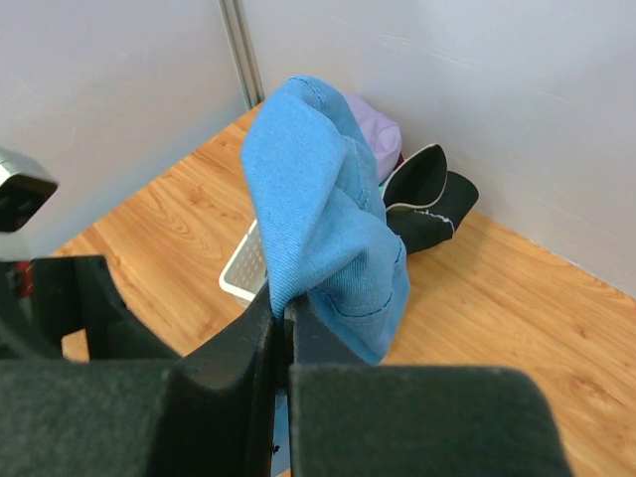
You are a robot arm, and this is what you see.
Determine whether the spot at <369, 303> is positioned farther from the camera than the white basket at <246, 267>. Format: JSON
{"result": false}

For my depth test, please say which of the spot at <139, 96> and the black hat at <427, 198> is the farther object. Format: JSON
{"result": "spot at <139, 96>"}

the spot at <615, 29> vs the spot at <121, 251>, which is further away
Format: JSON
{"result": "spot at <121, 251>"}

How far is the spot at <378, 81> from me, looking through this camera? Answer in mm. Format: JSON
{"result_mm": 649}

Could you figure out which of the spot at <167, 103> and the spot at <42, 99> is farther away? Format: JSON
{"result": "spot at <167, 103>"}

